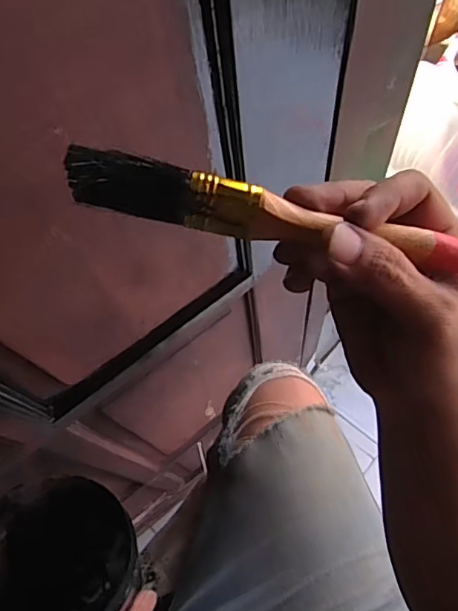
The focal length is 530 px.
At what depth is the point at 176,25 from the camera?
1.016 ft

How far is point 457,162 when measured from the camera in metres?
1.511

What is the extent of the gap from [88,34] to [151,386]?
502mm

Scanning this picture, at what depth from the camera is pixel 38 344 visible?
0.461 m

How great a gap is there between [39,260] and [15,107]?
12.5cm

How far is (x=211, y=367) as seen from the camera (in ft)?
2.688

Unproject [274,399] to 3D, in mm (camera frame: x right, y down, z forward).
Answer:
(50, 101, 566)

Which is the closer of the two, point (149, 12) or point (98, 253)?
point (149, 12)

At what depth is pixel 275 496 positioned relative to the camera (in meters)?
0.491

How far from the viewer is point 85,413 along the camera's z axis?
2.094 feet

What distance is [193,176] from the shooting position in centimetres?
19.9

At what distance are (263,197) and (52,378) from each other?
386mm

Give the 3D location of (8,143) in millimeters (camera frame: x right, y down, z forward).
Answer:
(-117, -86, 291)

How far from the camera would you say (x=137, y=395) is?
2.337 ft

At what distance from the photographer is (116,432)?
2.468 ft

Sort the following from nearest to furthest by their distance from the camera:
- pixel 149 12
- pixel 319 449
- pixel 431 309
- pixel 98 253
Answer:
pixel 431 309, pixel 149 12, pixel 98 253, pixel 319 449

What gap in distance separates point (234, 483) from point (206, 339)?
0.228 meters

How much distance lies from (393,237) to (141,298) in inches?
13.19

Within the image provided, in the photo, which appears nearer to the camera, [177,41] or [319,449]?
[177,41]

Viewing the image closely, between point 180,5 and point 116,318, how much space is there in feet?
0.945

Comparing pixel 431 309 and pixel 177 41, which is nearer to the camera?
pixel 431 309

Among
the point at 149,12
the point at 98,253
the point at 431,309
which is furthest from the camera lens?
the point at 98,253

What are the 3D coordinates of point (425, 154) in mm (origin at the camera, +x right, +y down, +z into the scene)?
(589, -451, 1538)
